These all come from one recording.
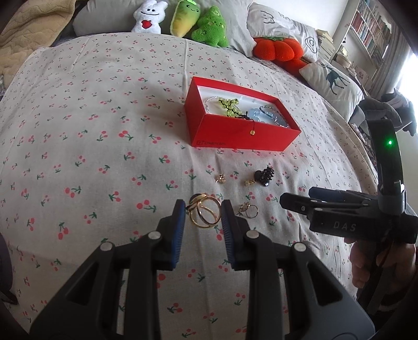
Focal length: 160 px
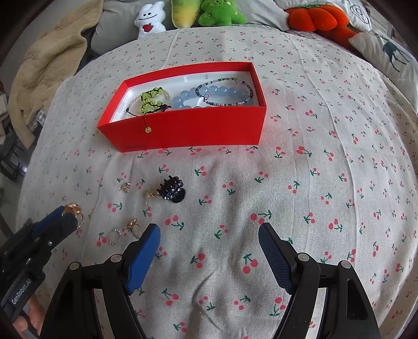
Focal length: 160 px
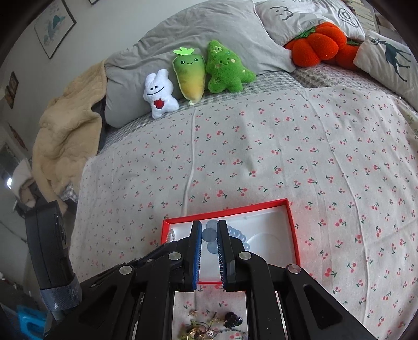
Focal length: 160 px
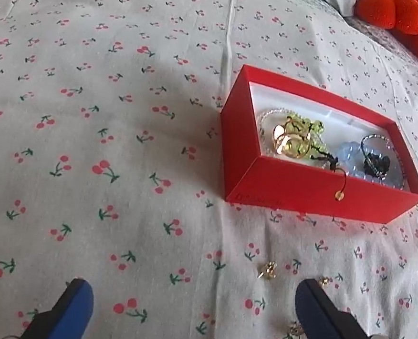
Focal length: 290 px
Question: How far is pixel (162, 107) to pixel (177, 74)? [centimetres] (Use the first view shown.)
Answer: about 13.1 cm

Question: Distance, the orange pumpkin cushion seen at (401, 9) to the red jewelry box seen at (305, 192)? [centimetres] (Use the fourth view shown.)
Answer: about 79.2 cm

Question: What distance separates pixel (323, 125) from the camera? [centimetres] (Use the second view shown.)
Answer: about 16.7 cm

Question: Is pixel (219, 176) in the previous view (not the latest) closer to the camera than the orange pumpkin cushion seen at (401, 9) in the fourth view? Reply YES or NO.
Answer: YES

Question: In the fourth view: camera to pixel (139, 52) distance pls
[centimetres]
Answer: about 26.6 cm

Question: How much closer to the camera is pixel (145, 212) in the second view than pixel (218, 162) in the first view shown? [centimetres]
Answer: 5.6 cm

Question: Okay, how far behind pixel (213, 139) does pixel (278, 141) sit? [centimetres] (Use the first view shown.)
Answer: about 3.4 cm

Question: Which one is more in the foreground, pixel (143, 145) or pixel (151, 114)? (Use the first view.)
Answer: pixel (143, 145)

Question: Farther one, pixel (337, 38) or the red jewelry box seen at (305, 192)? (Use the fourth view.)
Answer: pixel (337, 38)

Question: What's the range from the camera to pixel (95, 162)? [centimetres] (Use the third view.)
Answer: about 54.6 cm

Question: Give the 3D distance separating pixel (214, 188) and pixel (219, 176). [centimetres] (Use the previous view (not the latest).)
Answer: about 2.7 cm

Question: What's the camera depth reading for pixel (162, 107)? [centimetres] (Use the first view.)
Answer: about 22.8 cm

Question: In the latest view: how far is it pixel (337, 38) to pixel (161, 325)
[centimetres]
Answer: about 46.6 cm

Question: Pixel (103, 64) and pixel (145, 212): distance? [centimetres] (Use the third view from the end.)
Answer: about 48.1 cm

